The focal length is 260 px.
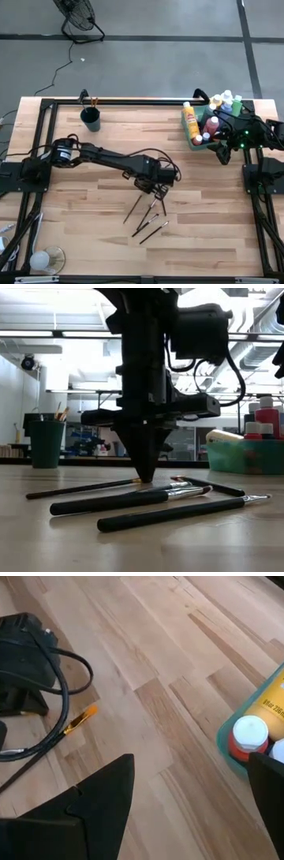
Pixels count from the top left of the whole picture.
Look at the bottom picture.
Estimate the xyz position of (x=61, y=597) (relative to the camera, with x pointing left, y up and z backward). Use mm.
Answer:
(145, 221, -485)

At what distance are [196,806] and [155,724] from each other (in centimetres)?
11.3

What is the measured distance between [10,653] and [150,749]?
182 millimetres

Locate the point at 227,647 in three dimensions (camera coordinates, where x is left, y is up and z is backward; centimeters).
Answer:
(-12.1, 10.0, -34.9)

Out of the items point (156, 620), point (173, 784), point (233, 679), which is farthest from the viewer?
point (156, 620)

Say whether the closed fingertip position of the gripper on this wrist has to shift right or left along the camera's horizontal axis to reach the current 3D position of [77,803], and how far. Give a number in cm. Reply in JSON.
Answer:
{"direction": "left", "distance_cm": 3.9}

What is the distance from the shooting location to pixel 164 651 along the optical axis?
37.4 cm

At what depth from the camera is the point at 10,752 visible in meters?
0.371

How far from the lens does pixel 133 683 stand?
14.38 inches

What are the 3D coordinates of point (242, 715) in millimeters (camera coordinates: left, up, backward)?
(-96, 3, -236)

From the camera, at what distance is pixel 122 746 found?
33.0 centimetres

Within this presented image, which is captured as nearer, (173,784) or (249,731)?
(249,731)

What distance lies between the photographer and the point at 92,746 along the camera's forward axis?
1.118 ft

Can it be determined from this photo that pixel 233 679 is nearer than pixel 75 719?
Yes

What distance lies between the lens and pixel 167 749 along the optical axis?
1.023 feet

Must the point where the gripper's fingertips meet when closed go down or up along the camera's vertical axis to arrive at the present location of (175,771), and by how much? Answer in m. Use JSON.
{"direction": "down", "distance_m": 0.044}

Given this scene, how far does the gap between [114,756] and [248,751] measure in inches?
7.02

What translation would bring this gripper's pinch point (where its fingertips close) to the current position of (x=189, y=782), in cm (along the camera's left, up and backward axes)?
(-3.2, -5.6, -18.1)

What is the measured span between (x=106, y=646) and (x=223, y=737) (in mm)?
255

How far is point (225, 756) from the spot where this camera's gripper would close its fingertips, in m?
0.138

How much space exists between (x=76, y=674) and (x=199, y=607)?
0.217 m

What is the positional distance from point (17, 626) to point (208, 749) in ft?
0.842

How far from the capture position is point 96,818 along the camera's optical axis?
2.64 inches

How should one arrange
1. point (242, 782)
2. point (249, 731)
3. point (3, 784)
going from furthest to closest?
point (3, 784)
point (242, 782)
point (249, 731)

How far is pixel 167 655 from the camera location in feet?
1.212

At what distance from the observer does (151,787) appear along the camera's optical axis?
29.8 centimetres

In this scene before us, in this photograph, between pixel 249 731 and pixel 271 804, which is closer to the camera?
pixel 271 804
